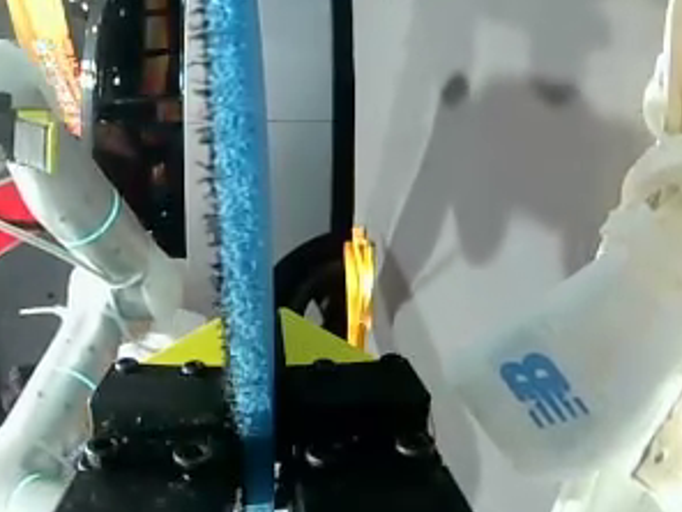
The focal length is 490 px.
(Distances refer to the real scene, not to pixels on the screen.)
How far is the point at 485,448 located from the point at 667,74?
394 mm

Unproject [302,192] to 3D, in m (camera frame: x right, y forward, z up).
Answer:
(-0.208, 2.662, 0.348)

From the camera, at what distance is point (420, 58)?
1.851 ft

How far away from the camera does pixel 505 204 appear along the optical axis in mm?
411

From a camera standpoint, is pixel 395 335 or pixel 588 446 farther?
pixel 395 335

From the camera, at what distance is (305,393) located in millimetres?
93

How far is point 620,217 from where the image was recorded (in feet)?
0.467

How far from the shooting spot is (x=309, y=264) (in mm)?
2732

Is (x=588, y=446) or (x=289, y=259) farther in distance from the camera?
(x=289, y=259)

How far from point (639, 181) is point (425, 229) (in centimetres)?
46.4

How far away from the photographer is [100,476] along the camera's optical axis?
70 millimetres

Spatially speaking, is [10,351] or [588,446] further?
[10,351]

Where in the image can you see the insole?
(243,47)

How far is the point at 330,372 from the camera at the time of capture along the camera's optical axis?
9.9 cm

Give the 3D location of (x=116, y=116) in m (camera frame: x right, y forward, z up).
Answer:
(-1.215, 2.364, 0.729)

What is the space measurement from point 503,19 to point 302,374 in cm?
37.6

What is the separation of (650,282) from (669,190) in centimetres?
3.3

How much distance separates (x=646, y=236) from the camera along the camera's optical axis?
0.427 ft
